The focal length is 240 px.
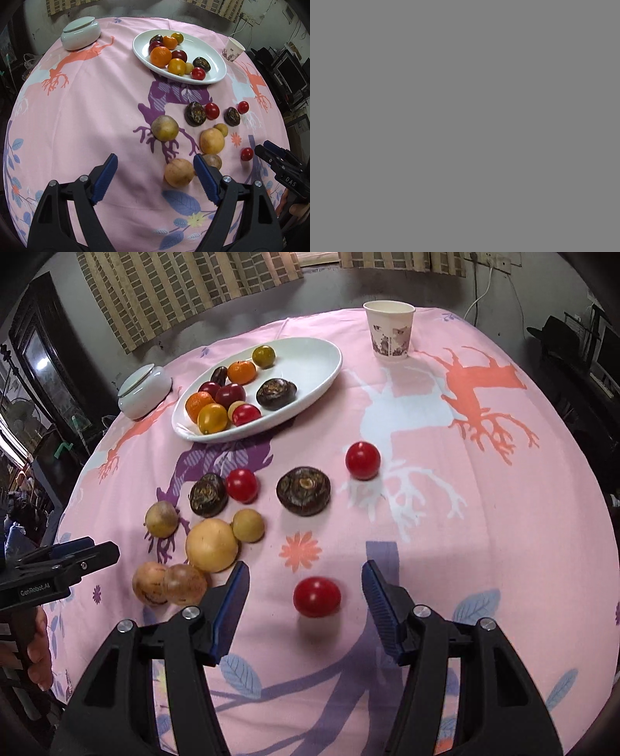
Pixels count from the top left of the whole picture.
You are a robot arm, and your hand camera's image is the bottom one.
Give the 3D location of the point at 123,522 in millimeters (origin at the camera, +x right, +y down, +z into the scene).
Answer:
(-253, 23, 258)

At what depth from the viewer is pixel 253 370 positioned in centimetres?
31.9

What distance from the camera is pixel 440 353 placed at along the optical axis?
265 mm

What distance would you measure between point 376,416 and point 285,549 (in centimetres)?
16.4

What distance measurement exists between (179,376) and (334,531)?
544mm

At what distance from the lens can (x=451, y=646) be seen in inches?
2.45

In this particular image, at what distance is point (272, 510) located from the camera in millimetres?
209

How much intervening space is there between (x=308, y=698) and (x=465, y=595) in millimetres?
131

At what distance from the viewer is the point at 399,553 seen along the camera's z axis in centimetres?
16.3

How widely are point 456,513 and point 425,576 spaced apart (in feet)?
0.19

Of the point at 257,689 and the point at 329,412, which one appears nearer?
the point at 257,689

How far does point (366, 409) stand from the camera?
0.24 meters

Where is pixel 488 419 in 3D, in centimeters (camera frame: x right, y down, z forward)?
(19.2, -9.2, 18.8)

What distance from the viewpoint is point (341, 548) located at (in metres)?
0.18

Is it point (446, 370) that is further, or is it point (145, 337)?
point (145, 337)

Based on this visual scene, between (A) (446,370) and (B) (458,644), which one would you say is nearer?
(B) (458,644)

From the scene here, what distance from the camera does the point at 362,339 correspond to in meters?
0.33
